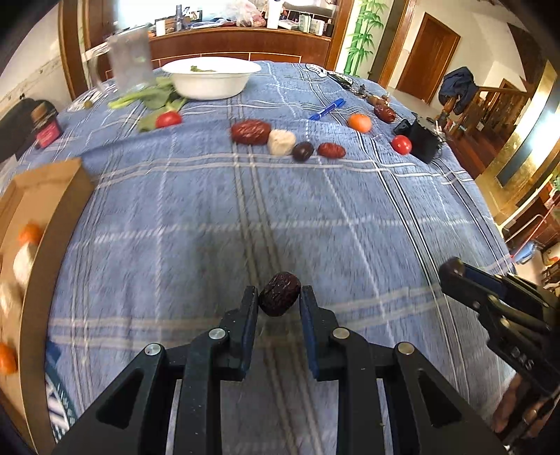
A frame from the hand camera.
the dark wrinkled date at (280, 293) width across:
0.7 inches
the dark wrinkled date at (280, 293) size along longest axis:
1.1 inches
